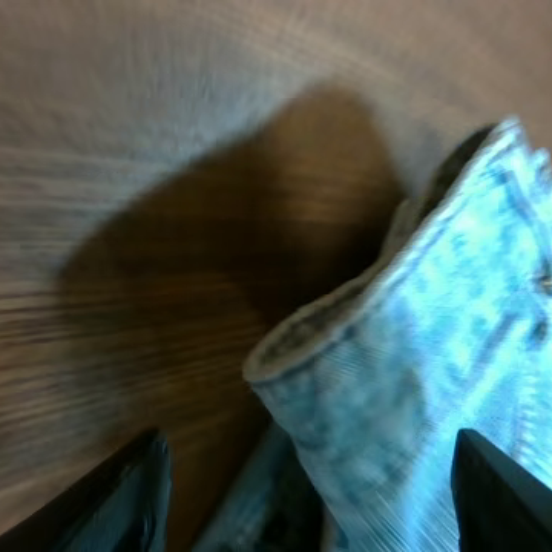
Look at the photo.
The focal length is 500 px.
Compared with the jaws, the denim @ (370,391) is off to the right.
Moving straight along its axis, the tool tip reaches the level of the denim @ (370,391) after 1.7 centimetres.
